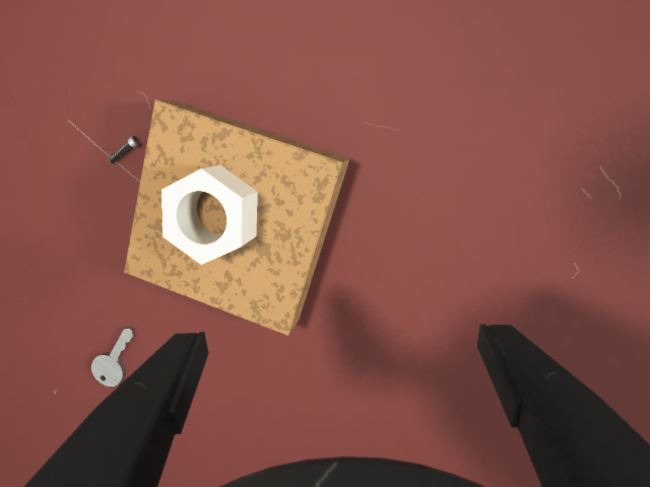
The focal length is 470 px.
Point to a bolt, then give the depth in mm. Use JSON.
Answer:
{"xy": [125, 149], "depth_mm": 255}

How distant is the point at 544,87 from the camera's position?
0.688 feet

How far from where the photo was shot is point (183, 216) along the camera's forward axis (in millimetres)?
221

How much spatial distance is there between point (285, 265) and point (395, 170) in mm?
72

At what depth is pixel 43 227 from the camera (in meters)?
0.28

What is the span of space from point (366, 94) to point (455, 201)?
68 mm

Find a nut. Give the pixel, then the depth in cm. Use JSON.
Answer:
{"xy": [188, 220], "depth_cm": 22.5}

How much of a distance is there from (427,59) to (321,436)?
0.709ft

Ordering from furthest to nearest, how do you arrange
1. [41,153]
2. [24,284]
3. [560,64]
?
1. [24,284]
2. [41,153]
3. [560,64]

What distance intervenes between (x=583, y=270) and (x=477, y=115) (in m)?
0.09

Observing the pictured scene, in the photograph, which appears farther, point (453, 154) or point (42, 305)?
point (42, 305)

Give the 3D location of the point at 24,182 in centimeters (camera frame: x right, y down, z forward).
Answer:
(-17.8, -3.6, 27.8)

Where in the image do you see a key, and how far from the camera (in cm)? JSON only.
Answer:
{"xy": [112, 361], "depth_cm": 29.4}

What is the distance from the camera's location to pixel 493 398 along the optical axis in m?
0.25

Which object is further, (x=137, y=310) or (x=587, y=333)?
(x=137, y=310)

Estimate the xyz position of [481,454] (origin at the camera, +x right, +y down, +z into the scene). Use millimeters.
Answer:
(87, 117, 261)

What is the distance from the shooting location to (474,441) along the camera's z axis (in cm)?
26.0

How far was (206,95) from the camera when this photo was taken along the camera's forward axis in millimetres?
243

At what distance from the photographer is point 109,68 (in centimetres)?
25.0

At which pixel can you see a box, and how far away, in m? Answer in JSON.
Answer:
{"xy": [283, 214], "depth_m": 0.225}

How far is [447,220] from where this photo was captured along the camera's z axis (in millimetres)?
233
